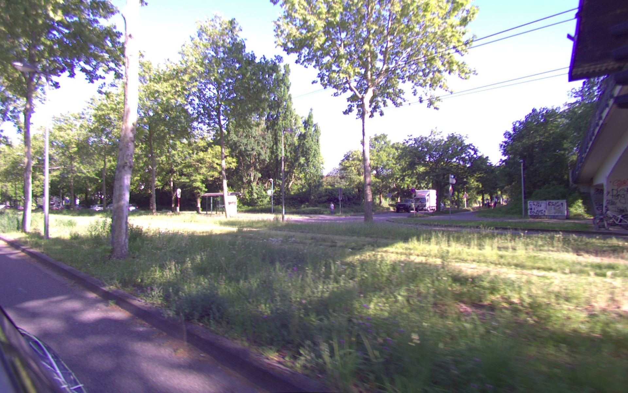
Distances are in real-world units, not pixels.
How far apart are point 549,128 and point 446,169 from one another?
10.8 meters

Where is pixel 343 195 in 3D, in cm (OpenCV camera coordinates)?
(493, 3, 4736)

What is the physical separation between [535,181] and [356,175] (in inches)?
919

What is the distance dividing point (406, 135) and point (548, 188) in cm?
1504

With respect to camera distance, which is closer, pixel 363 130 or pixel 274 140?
pixel 363 130

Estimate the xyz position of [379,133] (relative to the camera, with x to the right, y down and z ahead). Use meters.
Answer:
(12.78, -10.82, 58.98)

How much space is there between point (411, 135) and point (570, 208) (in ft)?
57.5

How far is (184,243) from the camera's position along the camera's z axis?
29.9 feet

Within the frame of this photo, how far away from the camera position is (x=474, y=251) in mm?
7970

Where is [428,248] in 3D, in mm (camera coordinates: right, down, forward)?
(3150, 1358, 8571)

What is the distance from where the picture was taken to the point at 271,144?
152 ft

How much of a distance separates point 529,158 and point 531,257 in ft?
110

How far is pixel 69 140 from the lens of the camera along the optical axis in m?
37.8

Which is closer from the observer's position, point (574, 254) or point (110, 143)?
point (574, 254)

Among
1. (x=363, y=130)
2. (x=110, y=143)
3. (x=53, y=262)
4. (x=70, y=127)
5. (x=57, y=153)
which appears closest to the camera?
(x=53, y=262)

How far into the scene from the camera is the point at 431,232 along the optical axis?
13.6 meters

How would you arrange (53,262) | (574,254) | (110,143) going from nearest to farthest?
(53,262)
(574,254)
(110,143)

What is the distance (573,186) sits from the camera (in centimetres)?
3201

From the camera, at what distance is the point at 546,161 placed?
106 ft

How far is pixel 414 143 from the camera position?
139 feet

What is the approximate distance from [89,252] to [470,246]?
10.1 meters

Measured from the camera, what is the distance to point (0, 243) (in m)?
12.3

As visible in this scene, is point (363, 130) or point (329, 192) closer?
point (363, 130)
